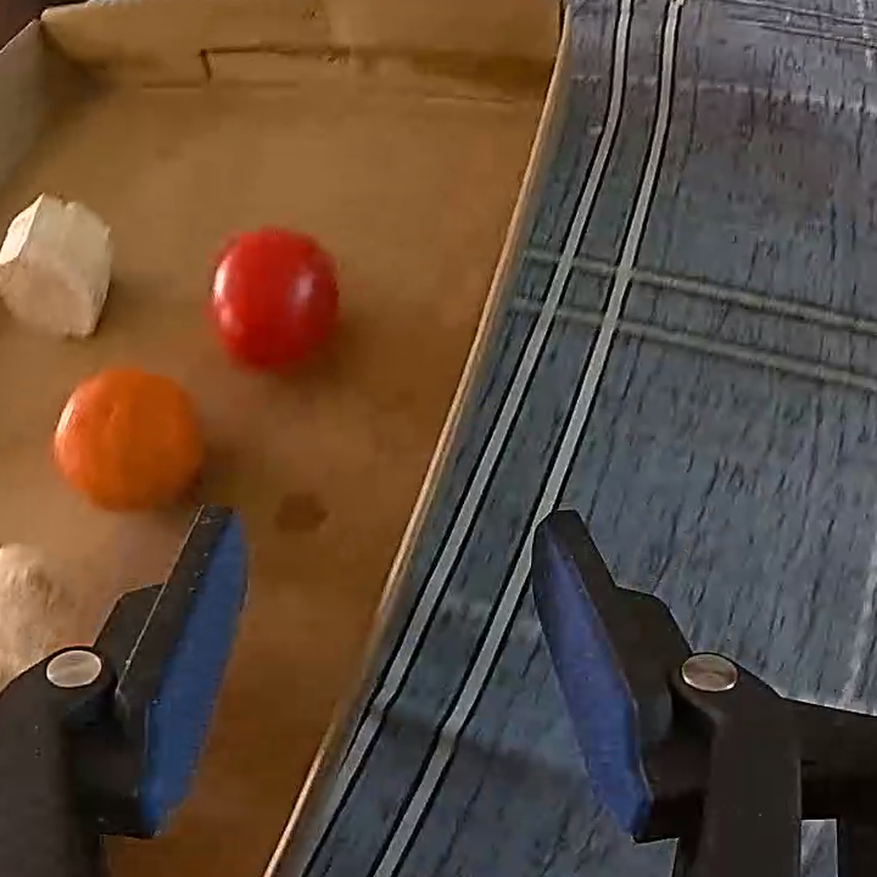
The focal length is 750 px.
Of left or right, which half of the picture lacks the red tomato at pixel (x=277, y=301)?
Right.
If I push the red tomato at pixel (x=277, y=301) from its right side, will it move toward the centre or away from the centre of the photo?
Away from the centre.
